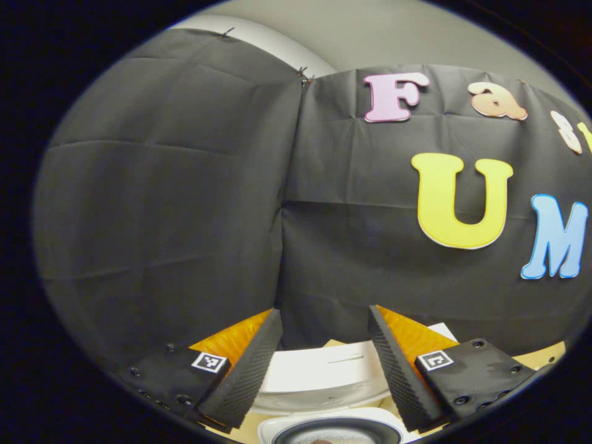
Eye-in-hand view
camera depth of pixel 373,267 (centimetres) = 60.9
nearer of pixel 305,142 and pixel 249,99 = pixel 249,99
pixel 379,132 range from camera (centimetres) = 63.5
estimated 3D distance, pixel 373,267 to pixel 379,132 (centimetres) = 57.1
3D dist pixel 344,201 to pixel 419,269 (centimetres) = 38.0
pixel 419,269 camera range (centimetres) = 50.8
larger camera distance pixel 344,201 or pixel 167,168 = pixel 344,201
